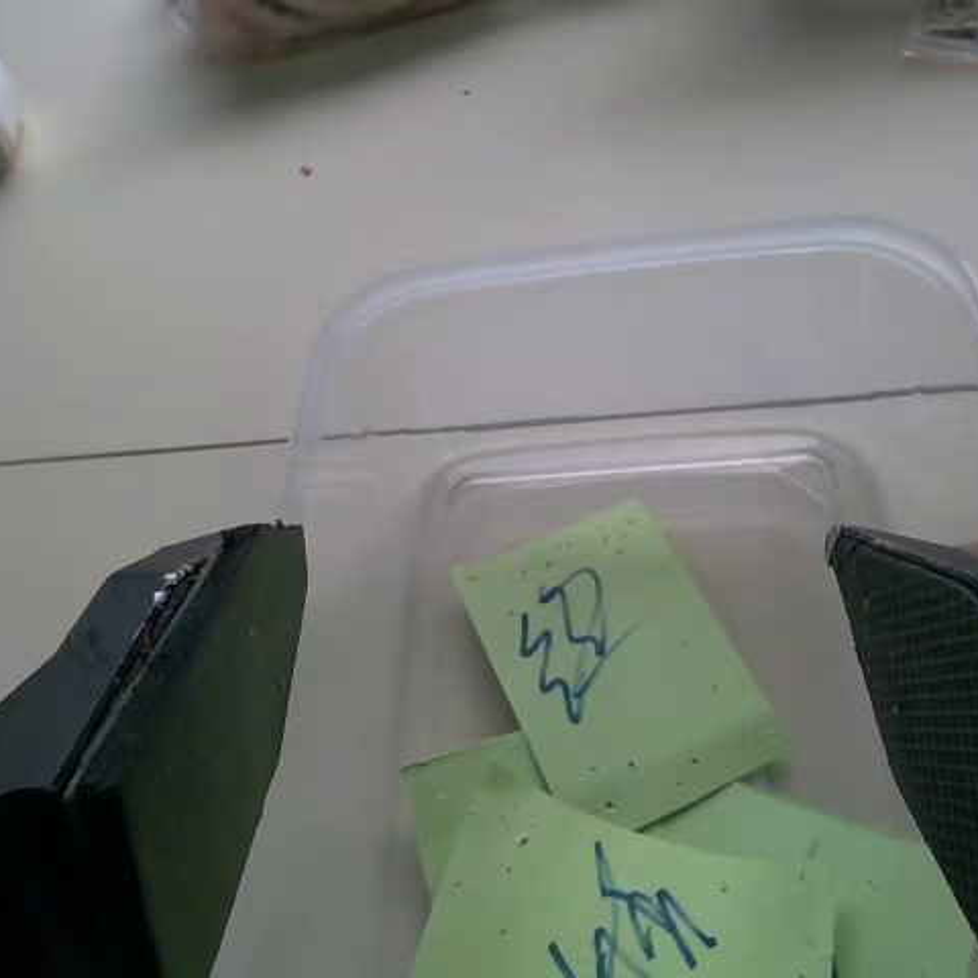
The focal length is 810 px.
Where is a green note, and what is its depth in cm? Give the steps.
Location: (616, 665)
Opposite edges: (560, 532), (686, 804)
Apparent span = sqrt((686 - 560)^2 + (804 - 532)^2) = 300 px
Real span: about 6.8 cm
Depth = focal length * real span / apparent span = 810 * 6.8 / 300 = 18.4 cm
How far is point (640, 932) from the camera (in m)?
0.143
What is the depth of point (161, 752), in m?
0.061
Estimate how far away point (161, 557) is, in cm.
8.0
